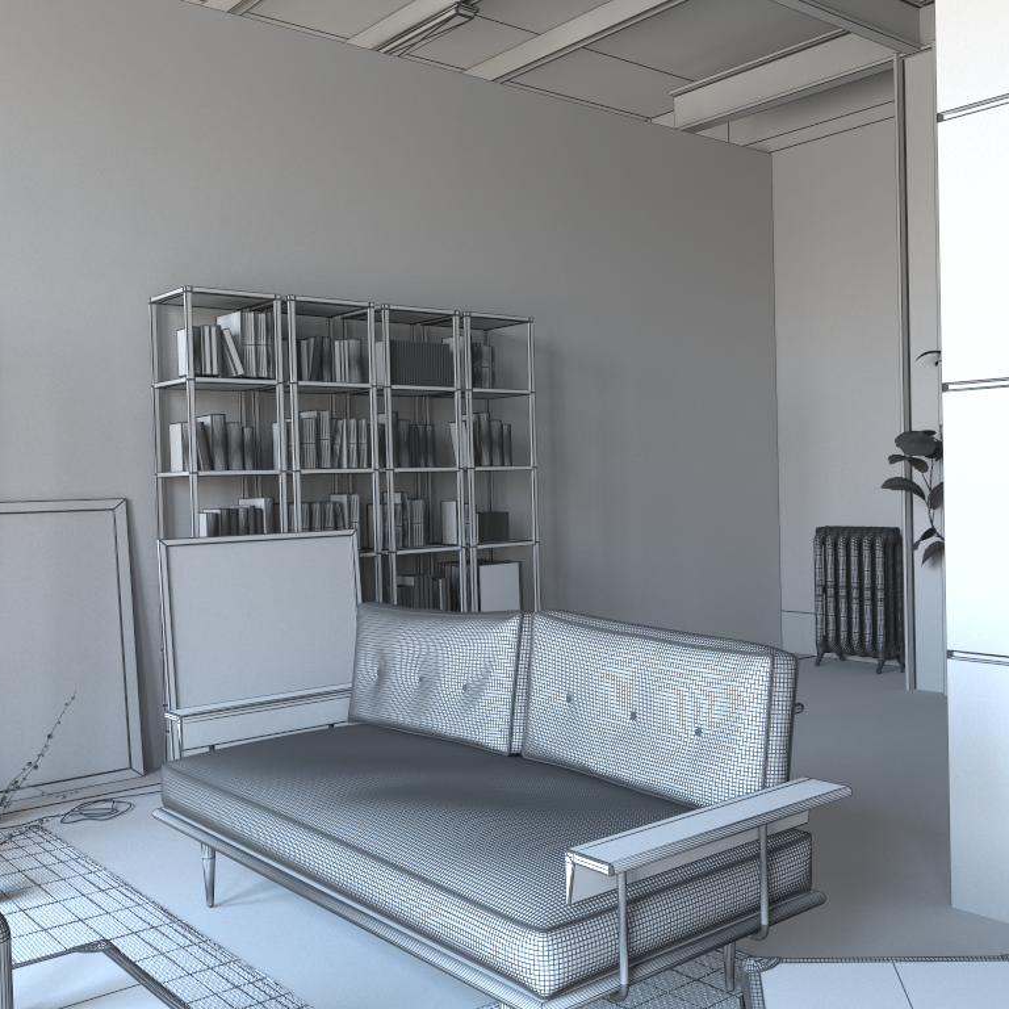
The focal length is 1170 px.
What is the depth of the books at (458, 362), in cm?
644.0
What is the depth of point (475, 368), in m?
6.458
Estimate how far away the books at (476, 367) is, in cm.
649.4
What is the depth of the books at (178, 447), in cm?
546.2
